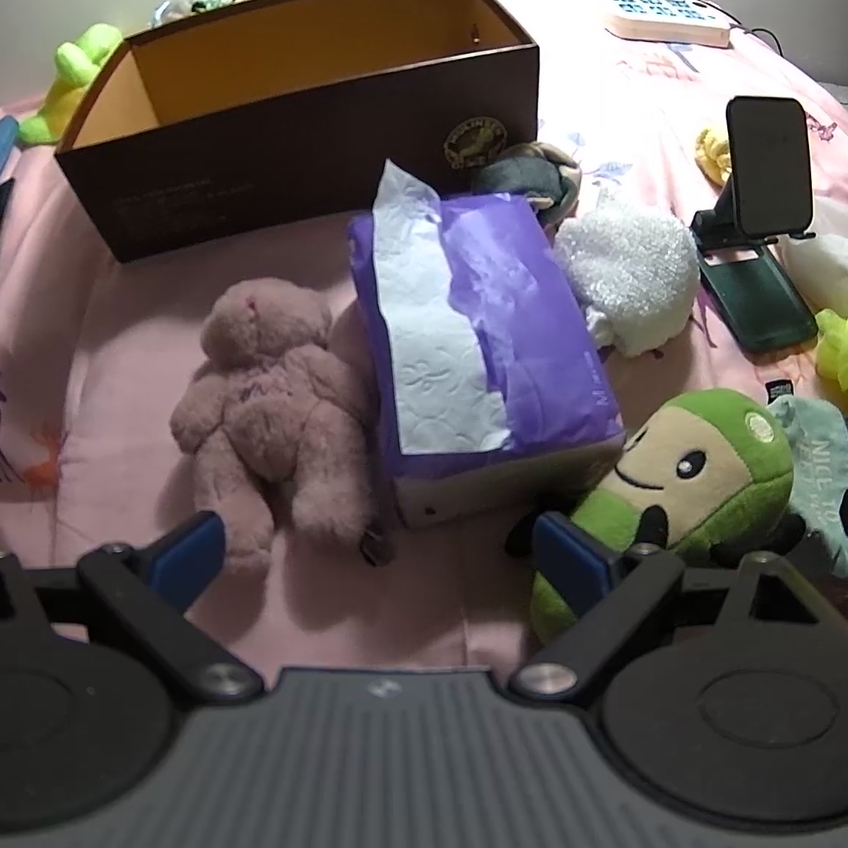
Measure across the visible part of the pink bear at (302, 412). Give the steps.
Actual size ≈ 9.7 cm
Edges: (182, 451), (368, 391)
Apparent size = √((368 - 182)² + (451 - 391)²) = 195 px
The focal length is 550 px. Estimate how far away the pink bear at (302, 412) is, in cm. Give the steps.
Distance = focal length · actual size / apparent size = 550 · 9.7 / 195 = 27.4 cm
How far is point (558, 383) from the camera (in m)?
0.21
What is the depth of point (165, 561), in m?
0.10
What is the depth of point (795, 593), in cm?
7.0
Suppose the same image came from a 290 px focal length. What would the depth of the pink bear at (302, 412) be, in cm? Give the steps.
Distance = focal length · actual size / apparent size = 290 · 9.7 / 195 = 14.4 cm
